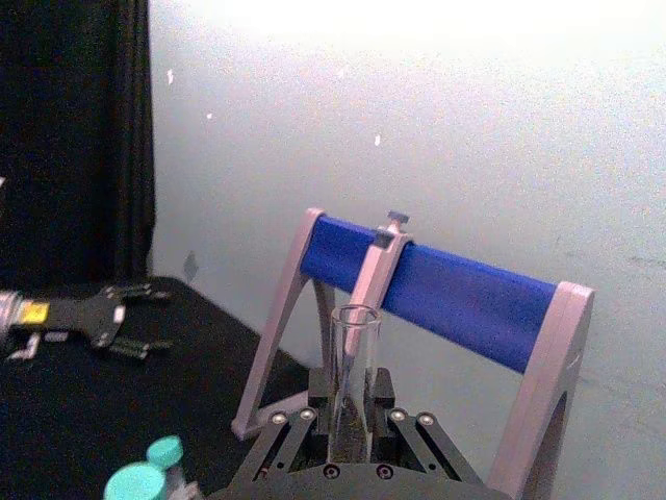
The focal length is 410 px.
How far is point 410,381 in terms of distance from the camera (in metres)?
0.52

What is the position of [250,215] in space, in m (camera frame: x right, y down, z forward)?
(-0.147, -0.065, 0.753)

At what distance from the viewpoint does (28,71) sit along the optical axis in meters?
0.84

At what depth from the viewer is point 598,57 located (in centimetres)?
35.2

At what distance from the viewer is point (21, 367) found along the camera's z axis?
562 mm

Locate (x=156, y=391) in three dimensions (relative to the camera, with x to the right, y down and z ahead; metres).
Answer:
(-0.235, 0.190, 0.550)

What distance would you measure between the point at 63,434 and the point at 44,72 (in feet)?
2.55

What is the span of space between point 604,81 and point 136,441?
0.59m

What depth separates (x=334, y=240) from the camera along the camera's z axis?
1.452 ft

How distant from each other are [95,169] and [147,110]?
0.19 metres

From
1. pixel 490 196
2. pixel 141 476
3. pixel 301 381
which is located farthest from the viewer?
pixel 301 381

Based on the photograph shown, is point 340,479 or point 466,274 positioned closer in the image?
point 340,479

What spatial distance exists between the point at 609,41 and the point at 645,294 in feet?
0.71

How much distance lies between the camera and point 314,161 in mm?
622

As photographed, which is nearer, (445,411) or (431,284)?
(431,284)

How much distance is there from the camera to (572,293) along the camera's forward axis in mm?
279

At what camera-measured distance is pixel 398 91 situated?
0.50m

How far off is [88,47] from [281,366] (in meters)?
0.82

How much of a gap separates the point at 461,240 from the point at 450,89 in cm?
16.8

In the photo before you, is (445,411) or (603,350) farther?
(445,411)

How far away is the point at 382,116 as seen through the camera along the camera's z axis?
1.712ft

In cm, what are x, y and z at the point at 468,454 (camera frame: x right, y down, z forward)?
(16.1, 23.7, 47.3)

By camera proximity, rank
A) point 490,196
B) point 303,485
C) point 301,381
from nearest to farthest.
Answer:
point 303,485 → point 490,196 → point 301,381
